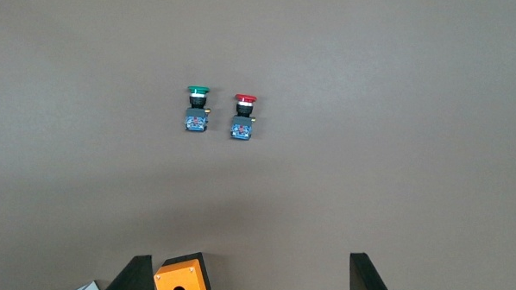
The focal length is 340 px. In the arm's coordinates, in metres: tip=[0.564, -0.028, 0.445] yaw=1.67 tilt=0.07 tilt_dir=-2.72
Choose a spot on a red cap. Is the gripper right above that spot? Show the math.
Red cap: pixel (243, 97)
Going straight down, the gripper lands at: (271, 159)
Gap right in the picture ≈ -0.046 m
Gap up in the picture ≈ 0.110 m
Picture right, in the arm's axes = (cos(yaw), sin(yaw)) = (cos(1.67), sin(1.67)) = (-0.099, 0.995)
Picture up, in the arm's axes = (-sin(yaw), cos(yaw)) = (-0.995, -0.099)
Move = gap right · picture right + gap up · picture up = -0.046 · (-0.099, 0.995) + 0.110 · (-0.995, -0.099) = (-0.105, -0.057) m
Goal = tip + move = (0.564, -0.028) + (-0.105, -0.057) = (0.459, -0.085) m
Distance to move = √((-0.105)² + (-0.057)²) = 0.119 m
Lined up (within 0.02 m)? 0.119 ≥ 0.02, so no
